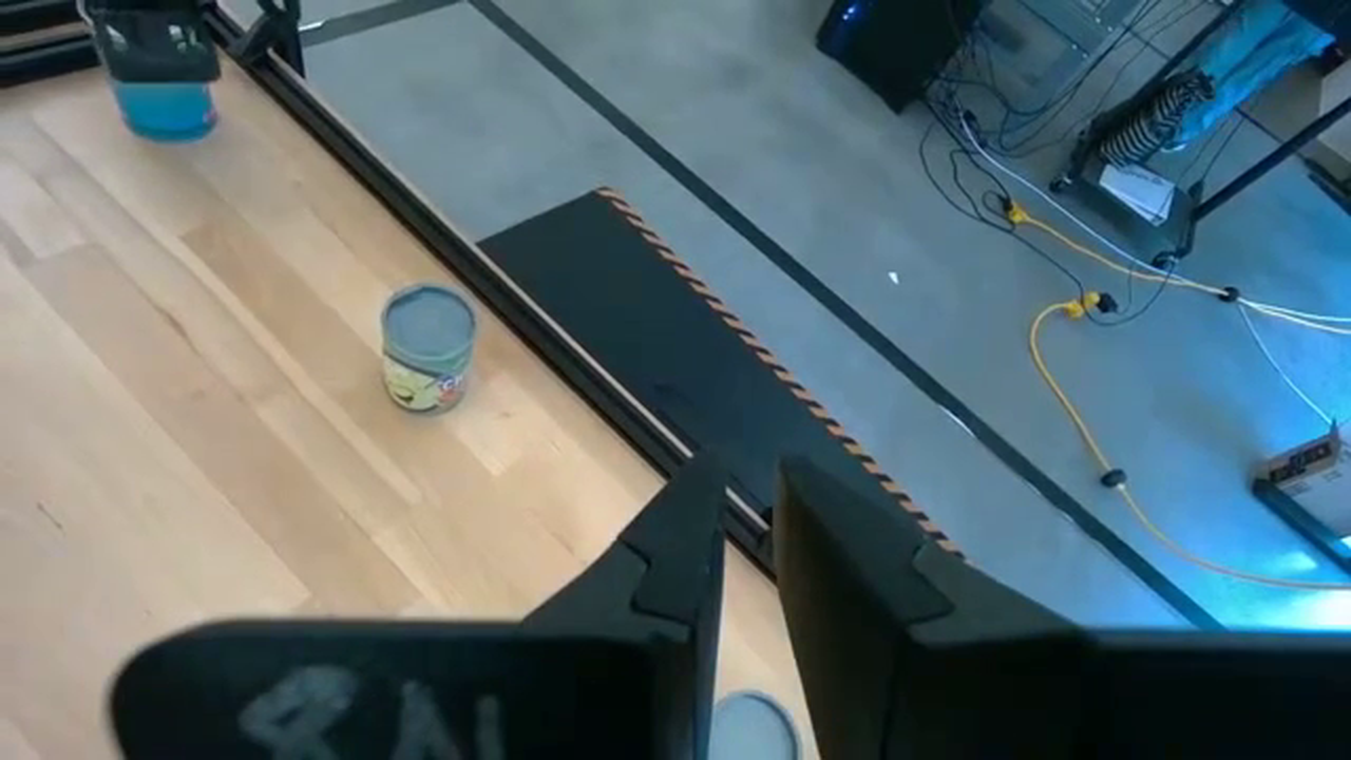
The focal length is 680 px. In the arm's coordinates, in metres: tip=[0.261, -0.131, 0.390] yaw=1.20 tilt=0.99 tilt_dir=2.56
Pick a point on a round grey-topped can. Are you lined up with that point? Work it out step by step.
Round grey-topped can: pixel (429, 324)
Going straight down, the gripper lands at: (498, 745)
Gap right in the image ~ -0.094 m
Gap up in the image ~ 0.250 m
Image right, in the arm's axes = (cos(yaw), sin(yaw)) = (cos(1.20), sin(1.20)) = (0.362, 0.932)
Image up, in the arm's axes = (-sin(yaw), cos(yaw)) = (-0.932, 0.362)
Move = gap right * image right + gap up * image up = -0.094 * (0.362, 0.932) + 0.250 * (-0.932, 0.362) = (-0.267, 0.003) m
Target = tip + move = (0.261, -0.131) + (-0.267, 0.003) = (-0.006, -0.128) m
Length of the move = sqrt((-0.267)**2 + 0.003**2) = 0.267 m
Lined up (within 0.02 m)? 0.267 >= 0.02, so no
